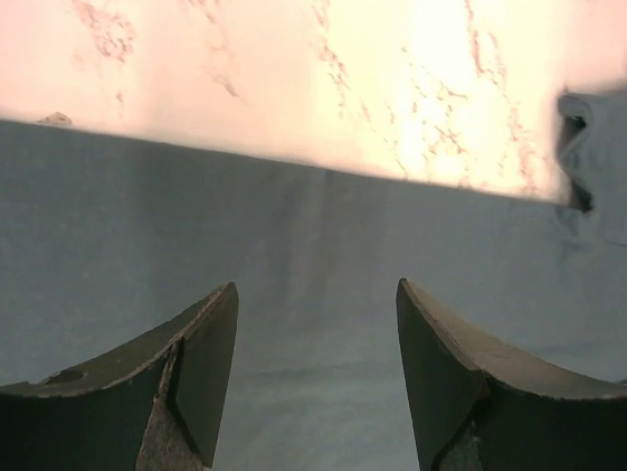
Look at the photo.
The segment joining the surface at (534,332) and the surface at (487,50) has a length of 19.1 centimeters.
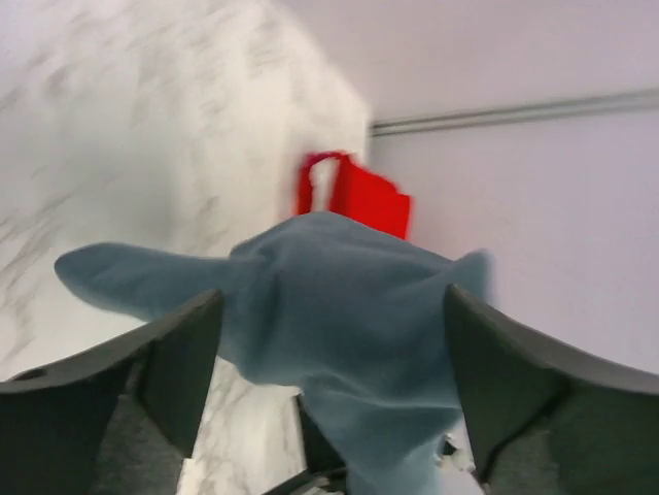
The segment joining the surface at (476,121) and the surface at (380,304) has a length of 76.4 centimeters.
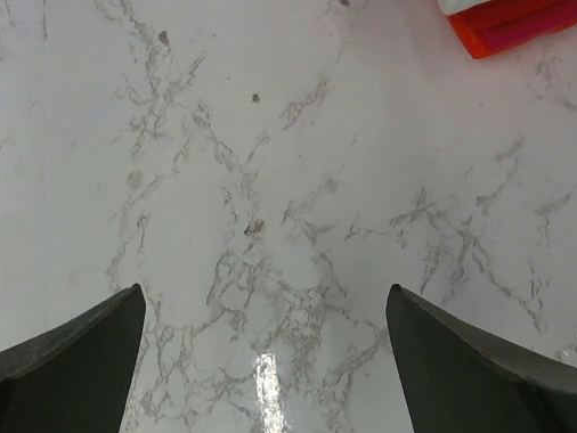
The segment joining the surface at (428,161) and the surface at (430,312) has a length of 13.5 centimeters.
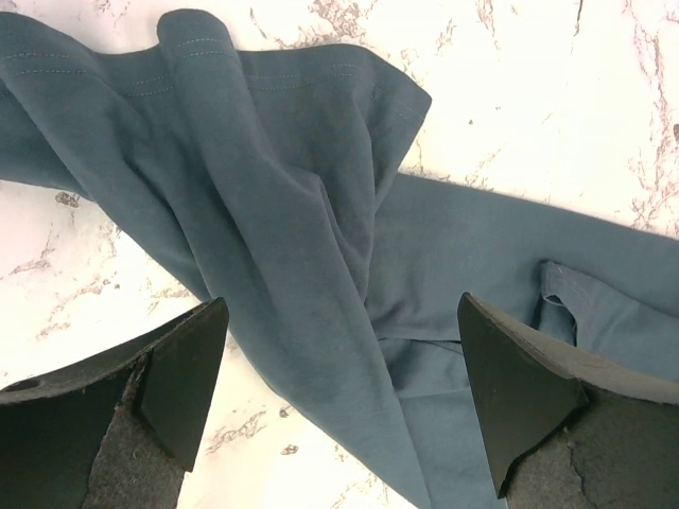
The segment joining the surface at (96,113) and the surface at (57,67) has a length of 2.1 centimeters.
